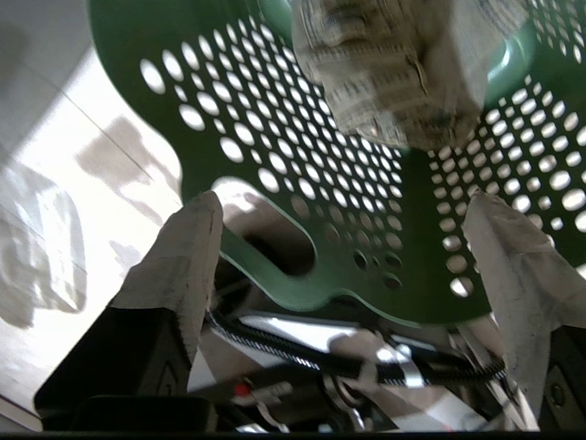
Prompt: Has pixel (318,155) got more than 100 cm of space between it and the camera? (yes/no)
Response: No

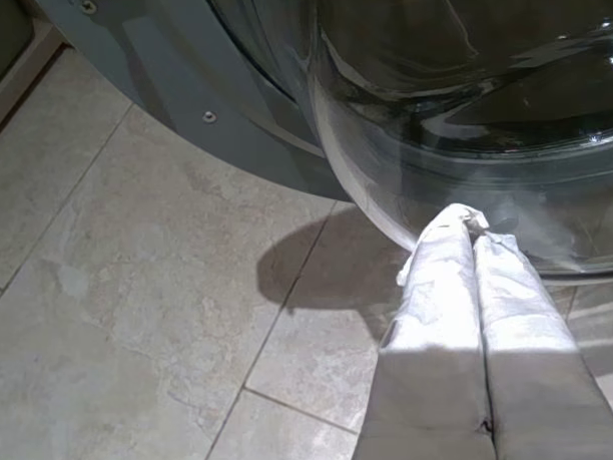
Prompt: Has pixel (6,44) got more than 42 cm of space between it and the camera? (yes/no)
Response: Yes

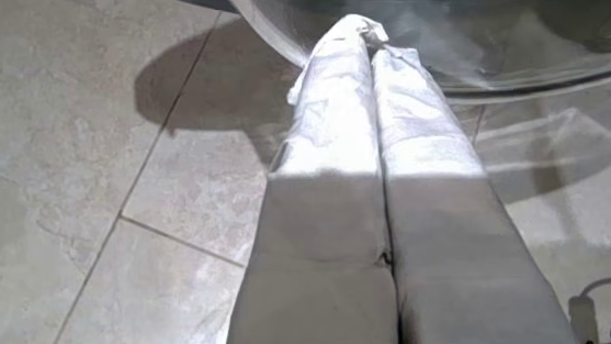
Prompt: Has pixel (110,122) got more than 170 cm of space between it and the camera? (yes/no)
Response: No

